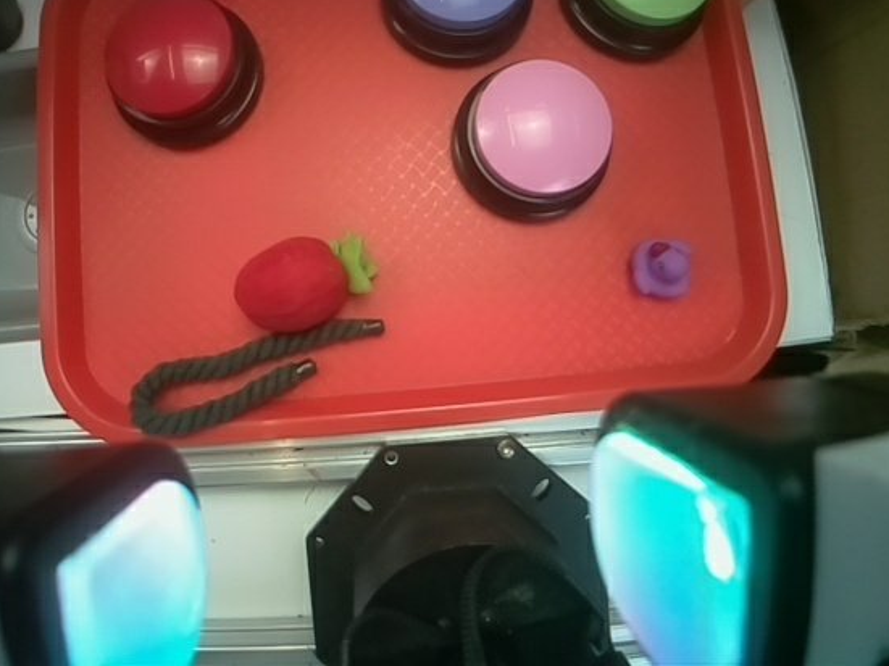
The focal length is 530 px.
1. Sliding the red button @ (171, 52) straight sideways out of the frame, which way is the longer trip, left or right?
right
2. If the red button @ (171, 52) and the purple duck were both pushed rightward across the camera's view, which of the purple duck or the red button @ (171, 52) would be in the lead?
the purple duck
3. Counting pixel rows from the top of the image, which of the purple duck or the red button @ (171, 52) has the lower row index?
the red button
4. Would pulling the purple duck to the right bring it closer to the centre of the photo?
no
